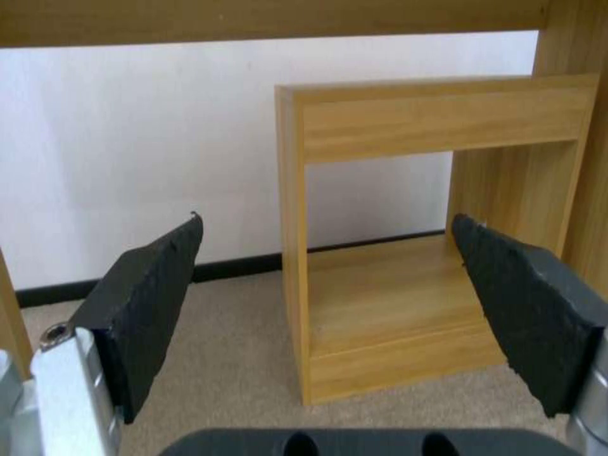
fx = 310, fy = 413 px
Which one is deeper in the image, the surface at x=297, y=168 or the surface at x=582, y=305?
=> It would be the surface at x=297, y=168.
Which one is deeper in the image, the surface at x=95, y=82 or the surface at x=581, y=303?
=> It would be the surface at x=95, y=82.
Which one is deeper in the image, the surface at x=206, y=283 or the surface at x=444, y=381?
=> It would be the surface at x=206, y=283.
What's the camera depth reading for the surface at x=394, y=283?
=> Estimated at 80.0 cm.
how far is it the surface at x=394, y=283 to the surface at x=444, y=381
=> 21.0 cm
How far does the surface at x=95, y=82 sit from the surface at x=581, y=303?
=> approx 104.5 cm
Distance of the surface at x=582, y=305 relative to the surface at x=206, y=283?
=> That's roughly 103.1 cm.
